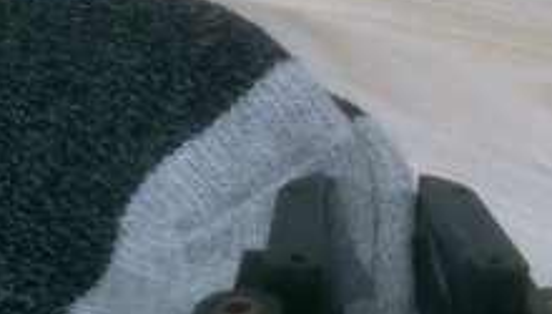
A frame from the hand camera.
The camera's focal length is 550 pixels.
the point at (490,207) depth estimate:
0.137 meters
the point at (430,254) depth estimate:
0.087 meters
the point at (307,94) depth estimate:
0.101 meters
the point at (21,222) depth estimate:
0.122 meters
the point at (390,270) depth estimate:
0.093 meters
